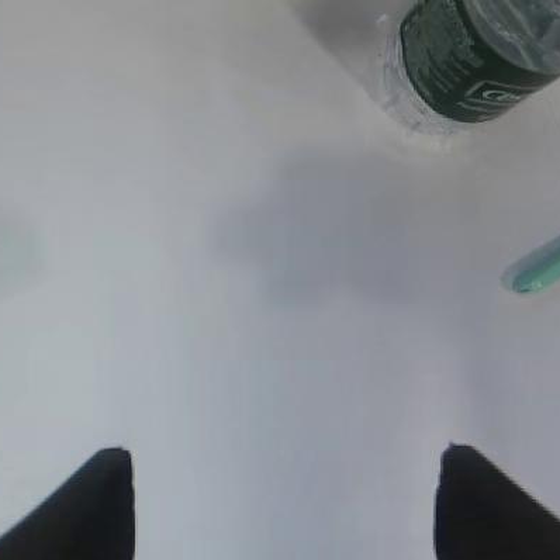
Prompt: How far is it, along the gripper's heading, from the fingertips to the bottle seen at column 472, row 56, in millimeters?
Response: approximately 165 millimeters

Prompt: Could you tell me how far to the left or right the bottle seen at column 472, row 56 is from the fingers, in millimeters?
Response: right by 68 millimeters

